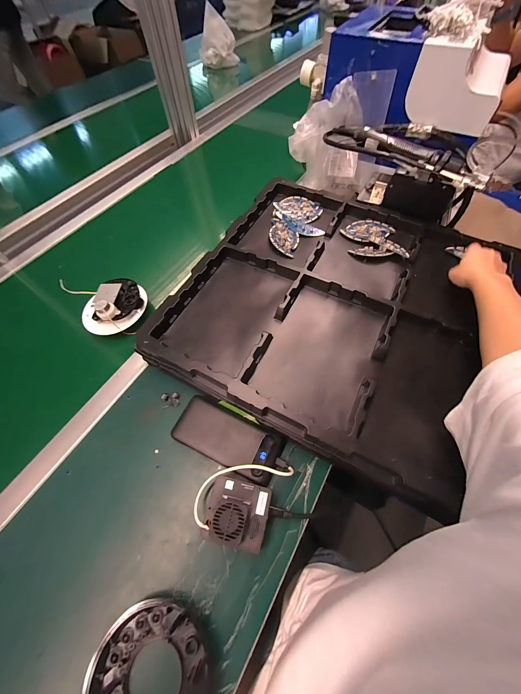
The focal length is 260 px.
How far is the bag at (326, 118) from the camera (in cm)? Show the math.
Opposite edges: (348, 76), (348, 198)
Actual size: about 28.0 cm
Apparent size = 198 - 76 = 122 px
Distance = focal length * actual size / apparent size = 260 * 28.0 / 122 = 59.7 cm
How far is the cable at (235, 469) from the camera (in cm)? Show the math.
Opposite edges: (198, 526), (291, 466)
Actual size: about 15.0 cm
Apparent size = sqrt((291 - 198)^2 + (526 - 466)^2) = 111 px
Distance = focal length * actual size / apparent size = 260 * 15.0 / 111 = 35.1 cm
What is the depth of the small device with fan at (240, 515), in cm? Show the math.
Opposite edges: (247, 482), (227, 545)
Actual size: about 8.6 cm
Apparent size = sqrt((247 - 227)^2 + (545 - 482)^2) = 66 px
Distance = focal length * actual size / apparent size = 260 * 8.6 / 66 = 33.9 cm
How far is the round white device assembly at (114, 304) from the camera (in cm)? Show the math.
Opposite edges: (84, 307), (146, 307)
Actual size: about 12.1 cm
Apparent size = 146 - 84 = 62 px
Distance = focal length * actual size / apparent size = 260 * 12.1 / 62 = 50.7 cm
